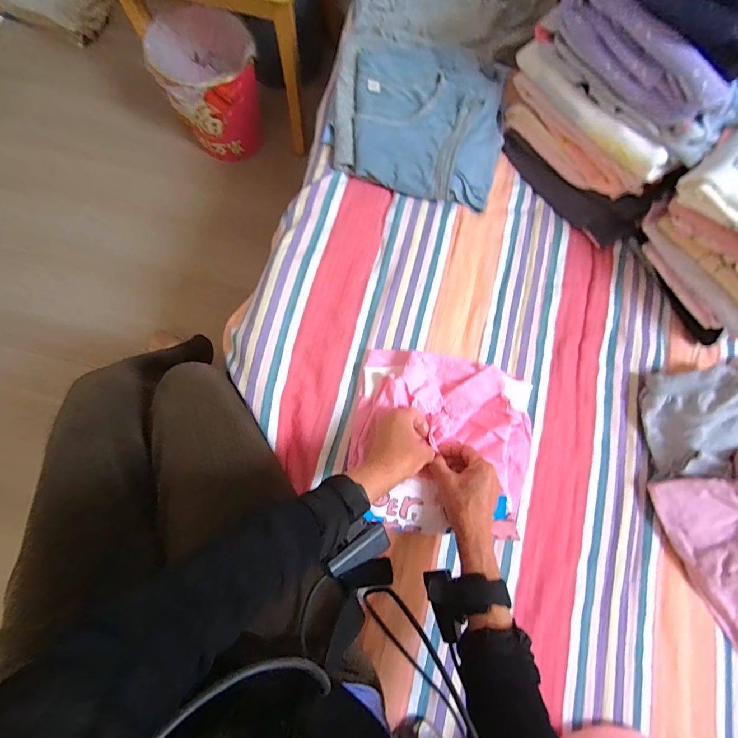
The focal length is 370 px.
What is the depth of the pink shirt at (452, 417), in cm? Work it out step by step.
Endpoints: (438, 354), (438, 533)
True span ~ 23.8 cm
Apparent span = 533 - 354 = 179 px
Distance = focal length * true span / apparent span = 370 * 23.8 / 179 = 49.2 cm
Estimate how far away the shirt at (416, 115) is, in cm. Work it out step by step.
Endpoints: (416, 43), (416, 198)
True span ~ 24.5 cm
Apparent span = 198 - 43 = 155 px
Distance = focal length * true span / apparent span = 370 * 24.5 / 155 = 58.5 cm
